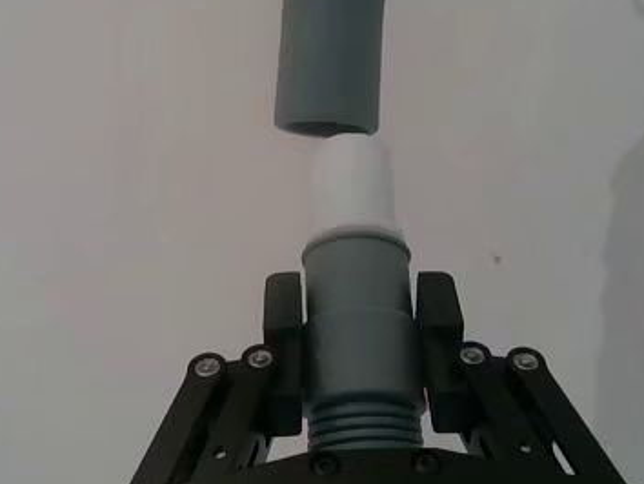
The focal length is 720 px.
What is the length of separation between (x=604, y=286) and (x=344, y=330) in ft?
0.593

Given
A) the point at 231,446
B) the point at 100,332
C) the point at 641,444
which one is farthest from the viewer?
the point at 100,332

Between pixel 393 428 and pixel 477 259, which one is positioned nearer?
pixel 393 428

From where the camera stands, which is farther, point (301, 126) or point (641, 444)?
point (641, 444)

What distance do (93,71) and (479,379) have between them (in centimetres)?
33.8

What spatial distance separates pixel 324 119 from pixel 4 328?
0.299 metres

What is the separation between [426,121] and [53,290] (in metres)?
0.219

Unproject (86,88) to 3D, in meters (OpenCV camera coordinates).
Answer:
(-0.135, -0.088, 0.408)

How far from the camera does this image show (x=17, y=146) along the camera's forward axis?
1.351 feet

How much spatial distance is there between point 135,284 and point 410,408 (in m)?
0.266

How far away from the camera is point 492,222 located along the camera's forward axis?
0.323 metres

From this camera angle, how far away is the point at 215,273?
1.214 feet

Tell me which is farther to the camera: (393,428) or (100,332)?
(100,332)

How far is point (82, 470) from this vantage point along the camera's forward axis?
14.41 inches

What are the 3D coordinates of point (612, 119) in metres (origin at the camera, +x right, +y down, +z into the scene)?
(0.124, -0.052, 0.300)

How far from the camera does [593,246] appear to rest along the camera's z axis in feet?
0.973

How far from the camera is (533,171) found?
1.046 ft

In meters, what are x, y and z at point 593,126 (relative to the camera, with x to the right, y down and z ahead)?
(0.118, -0.050, 0.306)

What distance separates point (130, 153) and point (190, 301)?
9.1 cm

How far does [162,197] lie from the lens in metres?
0.386

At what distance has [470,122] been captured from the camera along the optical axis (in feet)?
1.076

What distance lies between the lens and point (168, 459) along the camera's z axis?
0.126 meters

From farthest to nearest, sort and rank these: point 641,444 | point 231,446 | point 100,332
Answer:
1. point 100,332
2. point 641,444
3. point 231,446
